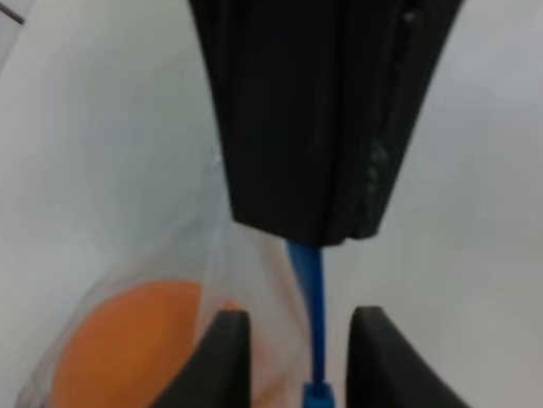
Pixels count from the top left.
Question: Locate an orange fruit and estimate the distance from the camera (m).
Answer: (123, 364), 0.237 meters

